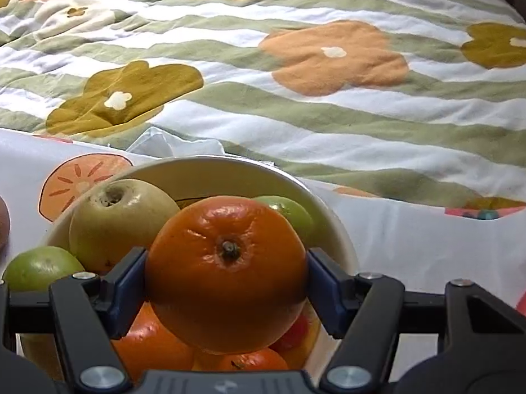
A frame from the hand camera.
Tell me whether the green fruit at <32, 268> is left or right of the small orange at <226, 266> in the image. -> left
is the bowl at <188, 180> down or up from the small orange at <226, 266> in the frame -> up
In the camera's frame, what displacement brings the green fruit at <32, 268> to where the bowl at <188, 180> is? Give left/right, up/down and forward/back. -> right: 7.4 centimetres, then up: 4.2 centimetres, then forward: 10.2 centimetres
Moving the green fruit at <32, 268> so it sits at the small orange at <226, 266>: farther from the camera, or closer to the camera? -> closer
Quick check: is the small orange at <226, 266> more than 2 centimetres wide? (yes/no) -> yes
